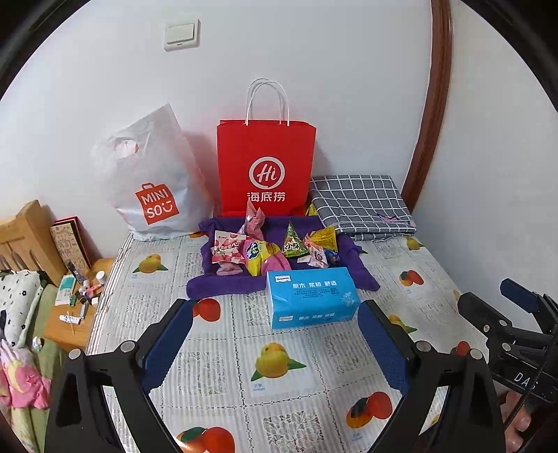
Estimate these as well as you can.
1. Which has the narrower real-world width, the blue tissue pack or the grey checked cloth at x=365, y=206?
blue tissue pack
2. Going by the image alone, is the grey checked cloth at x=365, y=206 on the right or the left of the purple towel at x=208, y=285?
right
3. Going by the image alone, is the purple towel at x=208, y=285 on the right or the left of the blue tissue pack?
left
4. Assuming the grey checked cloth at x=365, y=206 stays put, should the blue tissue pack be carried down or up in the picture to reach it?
up
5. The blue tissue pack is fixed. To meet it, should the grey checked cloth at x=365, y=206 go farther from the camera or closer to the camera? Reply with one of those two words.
closer
